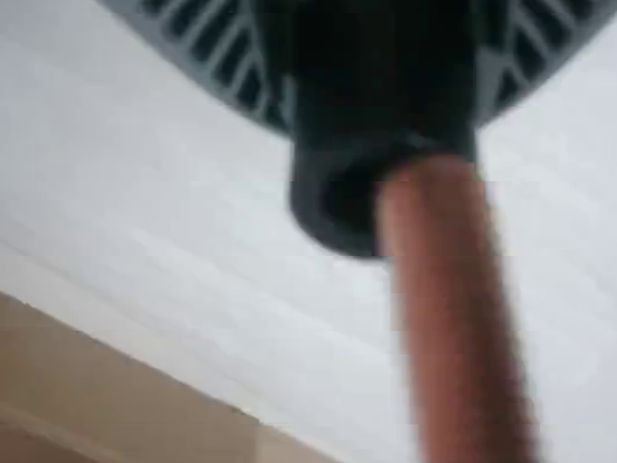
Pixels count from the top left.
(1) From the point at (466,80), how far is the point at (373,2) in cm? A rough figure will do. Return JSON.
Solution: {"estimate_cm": 2}
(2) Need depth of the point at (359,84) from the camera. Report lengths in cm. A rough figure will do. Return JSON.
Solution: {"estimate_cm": 7}
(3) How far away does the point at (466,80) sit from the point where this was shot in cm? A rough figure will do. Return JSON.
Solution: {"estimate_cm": 8}
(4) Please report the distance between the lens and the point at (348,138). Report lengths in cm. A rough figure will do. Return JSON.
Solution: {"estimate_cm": 7}
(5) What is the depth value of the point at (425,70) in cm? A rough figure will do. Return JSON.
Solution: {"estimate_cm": 7}
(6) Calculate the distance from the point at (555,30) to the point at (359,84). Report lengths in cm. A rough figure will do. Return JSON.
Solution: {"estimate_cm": 3}
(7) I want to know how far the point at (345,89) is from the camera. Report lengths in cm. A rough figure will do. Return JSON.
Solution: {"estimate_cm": 8}
